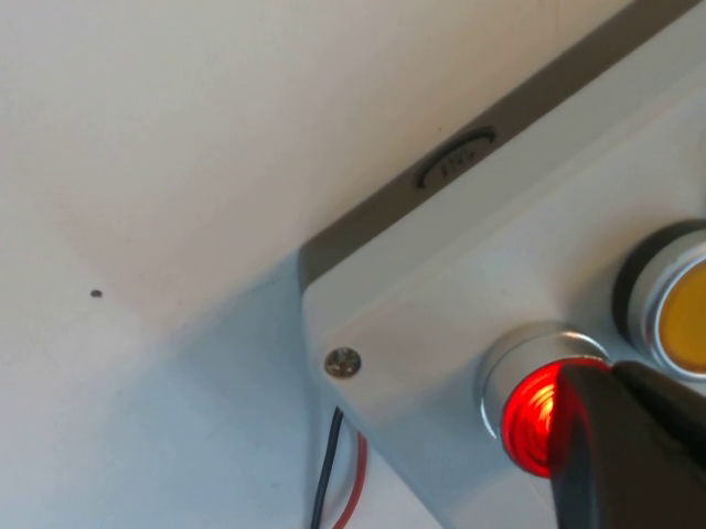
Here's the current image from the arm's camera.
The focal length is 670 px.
I want to know how far pixel (585, 506) is from the camera. Use millimeters.
around 96mm
Work out how far pixel (129, 57) is from the camera's viewpoint. Use millimeters.
around 170mm
Quick sanity check: pixel (552, 154) more than 180mm out from the camera?
no
Distance of pixel (129, 57) relative to pixel (585, 506)? Use millimeters.
around 145mm
Say the depth of pixel (576, 269). Use millimeters.
around 126mm
Pick the farther one: pixel (646, 205) or pixel (11, 399).
pixel (11, 399)
How far is pixel (658, 233) from where the picture was taken? Use millimeters.
around 125mm
Can you estimate how far pixel (11, 399) is from pixel (552, 154)? Use millimeters.
around 164mm
